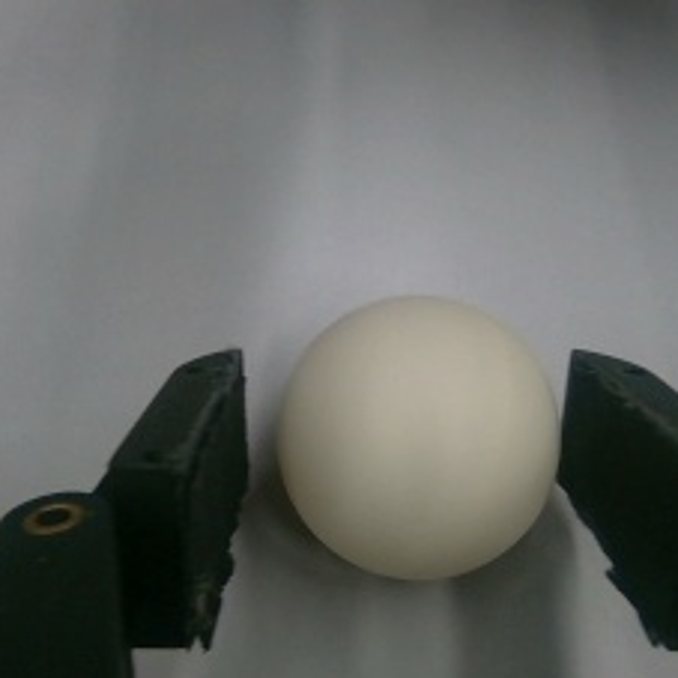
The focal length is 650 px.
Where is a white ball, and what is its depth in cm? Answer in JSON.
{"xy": [416, 422], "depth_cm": 7.9}
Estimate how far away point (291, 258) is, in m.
0.129
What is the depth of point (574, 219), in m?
0.133
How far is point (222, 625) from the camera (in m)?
0.103
